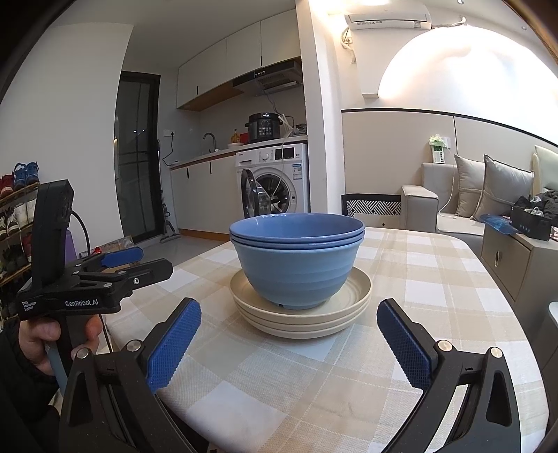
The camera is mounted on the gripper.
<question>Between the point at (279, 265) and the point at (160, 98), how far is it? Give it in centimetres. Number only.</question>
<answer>287</answer>
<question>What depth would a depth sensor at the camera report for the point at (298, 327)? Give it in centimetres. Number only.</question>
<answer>20</answer>
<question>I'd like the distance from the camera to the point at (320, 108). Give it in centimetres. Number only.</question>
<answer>124</answer>
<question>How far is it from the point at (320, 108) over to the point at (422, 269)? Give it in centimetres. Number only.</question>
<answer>129</answer>
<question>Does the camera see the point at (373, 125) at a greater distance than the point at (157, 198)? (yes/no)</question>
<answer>no</answer>
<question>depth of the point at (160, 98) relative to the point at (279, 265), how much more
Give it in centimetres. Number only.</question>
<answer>162</answer>
